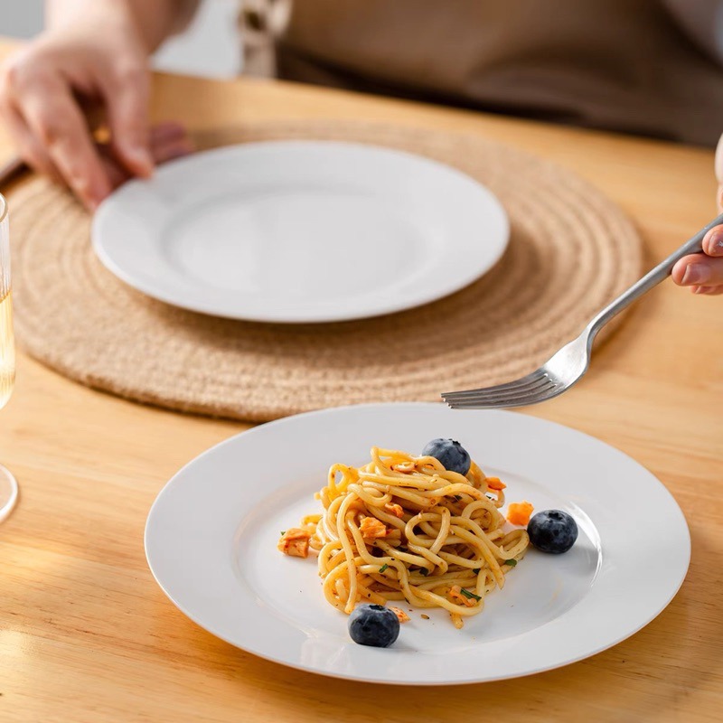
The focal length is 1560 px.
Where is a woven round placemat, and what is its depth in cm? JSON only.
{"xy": [326, 356], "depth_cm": 80.1}
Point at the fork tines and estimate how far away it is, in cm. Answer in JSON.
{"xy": [504, 393], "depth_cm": 70.4}
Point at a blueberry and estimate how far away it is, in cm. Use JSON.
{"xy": [373, 625], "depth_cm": 58.6}
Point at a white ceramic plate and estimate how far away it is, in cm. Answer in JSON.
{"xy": [516, 616], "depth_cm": 61.0}
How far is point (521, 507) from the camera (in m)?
0.66
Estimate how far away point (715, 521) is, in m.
0.69
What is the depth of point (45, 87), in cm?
98.5
